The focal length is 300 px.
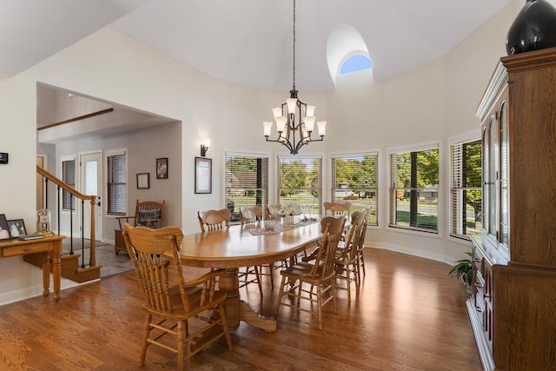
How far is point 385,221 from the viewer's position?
6016mm

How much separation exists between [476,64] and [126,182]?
6.57 m

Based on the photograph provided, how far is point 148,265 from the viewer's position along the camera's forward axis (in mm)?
1942

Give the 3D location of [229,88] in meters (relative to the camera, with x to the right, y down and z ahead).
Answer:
(-0.99, -2.00, 6.14)

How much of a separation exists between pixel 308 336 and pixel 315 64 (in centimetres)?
534

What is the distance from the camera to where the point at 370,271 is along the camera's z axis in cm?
440

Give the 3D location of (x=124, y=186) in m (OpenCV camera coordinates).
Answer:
(-3.29, 0.02, 6.43)

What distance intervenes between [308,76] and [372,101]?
1.44 meters

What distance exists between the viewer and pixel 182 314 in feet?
6.35

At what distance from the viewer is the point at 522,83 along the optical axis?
5.70 feet

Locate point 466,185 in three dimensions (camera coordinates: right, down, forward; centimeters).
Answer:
(289, 0, 459)

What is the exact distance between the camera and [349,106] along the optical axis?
6.32 m

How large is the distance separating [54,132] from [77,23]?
20.7 ft

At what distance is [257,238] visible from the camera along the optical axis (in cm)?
286

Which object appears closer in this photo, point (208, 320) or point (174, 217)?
point (208, 320)

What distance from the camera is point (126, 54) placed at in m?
4.42

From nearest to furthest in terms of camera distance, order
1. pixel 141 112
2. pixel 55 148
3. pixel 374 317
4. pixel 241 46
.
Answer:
pixel 374 317 < pixel 141 112 < pixel 241 46 < pixel 55 148

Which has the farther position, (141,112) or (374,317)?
(141,112)

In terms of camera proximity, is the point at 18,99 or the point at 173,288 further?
the point at 18,99

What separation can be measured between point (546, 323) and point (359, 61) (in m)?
5.74

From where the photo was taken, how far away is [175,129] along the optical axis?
5.42m

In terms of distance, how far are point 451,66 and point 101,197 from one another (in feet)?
24.3

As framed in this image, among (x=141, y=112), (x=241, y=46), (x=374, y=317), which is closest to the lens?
(x=374, y=317)
